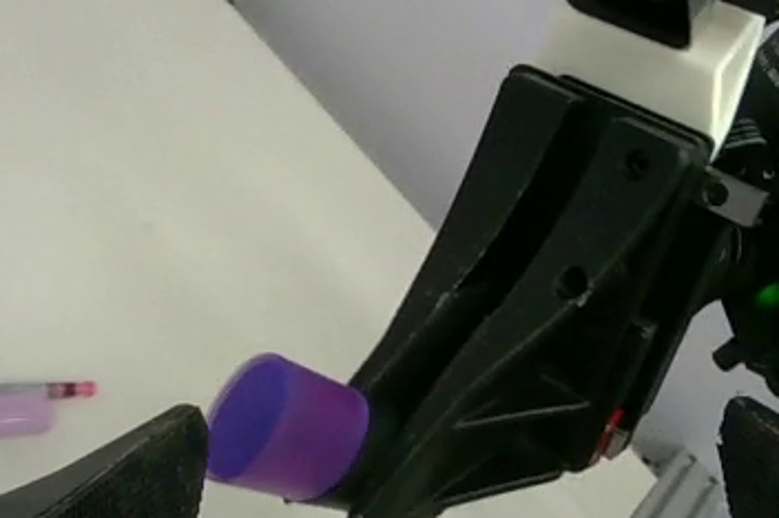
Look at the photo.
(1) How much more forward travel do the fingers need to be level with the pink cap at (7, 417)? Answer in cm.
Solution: 18.5 centimetres
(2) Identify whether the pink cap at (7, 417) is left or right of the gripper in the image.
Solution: Left
